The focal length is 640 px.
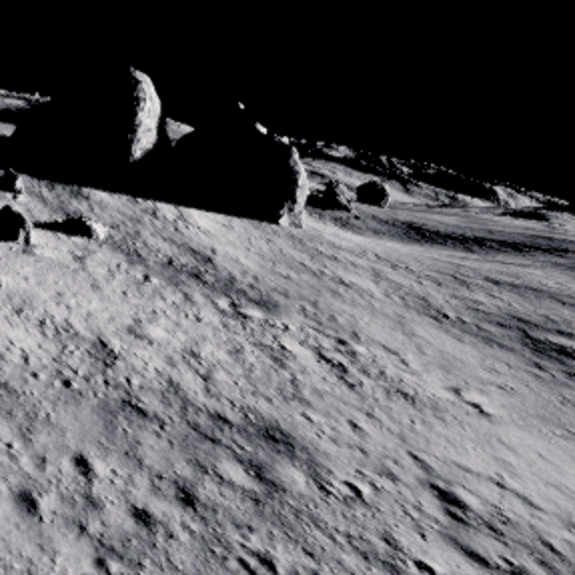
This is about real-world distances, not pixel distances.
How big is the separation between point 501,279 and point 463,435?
32290 mm

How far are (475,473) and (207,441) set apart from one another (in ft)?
23.9

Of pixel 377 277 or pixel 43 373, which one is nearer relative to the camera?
pixel 43 373

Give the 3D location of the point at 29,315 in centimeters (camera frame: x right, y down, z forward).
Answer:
(-753, 88, 1811)

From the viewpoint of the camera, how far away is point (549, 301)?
43.6 m

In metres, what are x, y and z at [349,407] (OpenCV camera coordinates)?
(1.80, 3.67, 18.98)

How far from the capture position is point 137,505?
1113 centimetres

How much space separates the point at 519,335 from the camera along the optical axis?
109ft

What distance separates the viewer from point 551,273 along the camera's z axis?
6008 cm

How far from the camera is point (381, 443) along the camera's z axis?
17057 mm

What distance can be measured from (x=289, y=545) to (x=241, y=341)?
11.4m

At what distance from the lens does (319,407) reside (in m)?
18.3

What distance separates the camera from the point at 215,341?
21.4 m

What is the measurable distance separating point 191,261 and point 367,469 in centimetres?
1771

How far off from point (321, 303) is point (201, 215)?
1365 cm

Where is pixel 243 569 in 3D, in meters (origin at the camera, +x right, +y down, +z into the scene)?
(-0.75, 4.76, 10.22)

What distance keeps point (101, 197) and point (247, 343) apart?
57.8 ft

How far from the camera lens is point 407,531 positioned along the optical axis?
42.5 ft

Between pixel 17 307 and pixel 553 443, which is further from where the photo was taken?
pixel 553 443

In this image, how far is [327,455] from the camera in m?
15.4

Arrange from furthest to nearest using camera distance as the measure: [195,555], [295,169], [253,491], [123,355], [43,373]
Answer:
[295,169]
[123,355]
[43,373]
[253,491]
[195,555]

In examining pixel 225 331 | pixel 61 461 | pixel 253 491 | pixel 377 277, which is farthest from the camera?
pixel 377 277

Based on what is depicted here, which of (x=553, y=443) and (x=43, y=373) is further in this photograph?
(x=553, y=443)
